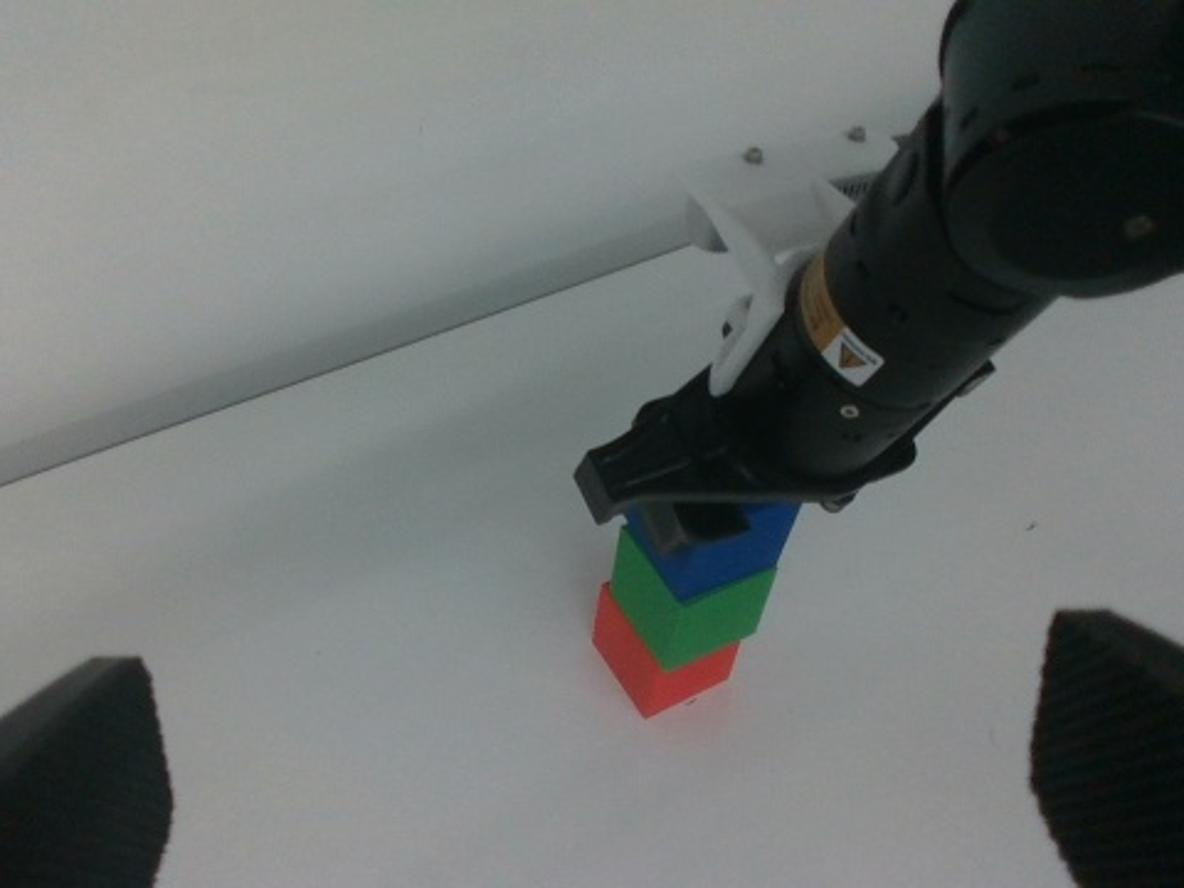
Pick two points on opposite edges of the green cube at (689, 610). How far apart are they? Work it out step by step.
Actual size: about 6.6 cm
Edges: (613, 590), (756, 628)
Size in pixels = sqrt((756 - 613)^2 + (628 - 590)^2) = 148 px
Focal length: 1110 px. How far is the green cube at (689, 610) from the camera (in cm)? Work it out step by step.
Distance = focal length * actual size / size in pixels = 1110 * 6.6 / 148 = 49.5 cm
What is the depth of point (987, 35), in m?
0.24
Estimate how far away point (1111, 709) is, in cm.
10.2
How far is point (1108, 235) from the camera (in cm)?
23.2
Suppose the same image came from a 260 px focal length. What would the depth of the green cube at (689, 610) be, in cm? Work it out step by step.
Distance = focal length * actual size / size in pixels = 260 * 6.6 / 148 = 11.6 cm
